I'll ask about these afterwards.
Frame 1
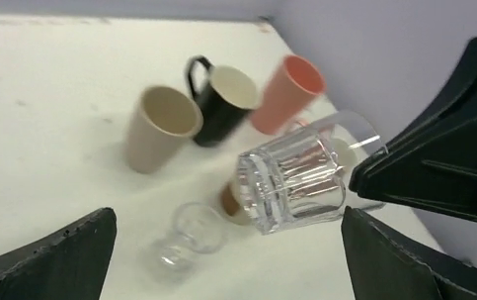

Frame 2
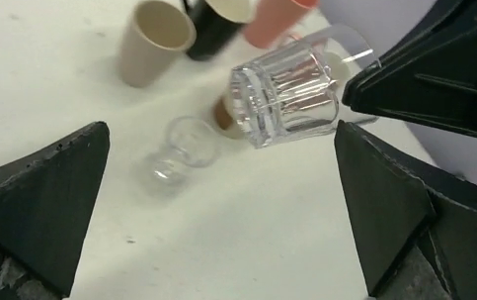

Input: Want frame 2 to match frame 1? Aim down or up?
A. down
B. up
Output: B
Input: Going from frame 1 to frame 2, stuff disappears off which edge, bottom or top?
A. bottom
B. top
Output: B
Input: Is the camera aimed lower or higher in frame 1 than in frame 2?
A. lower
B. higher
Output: B
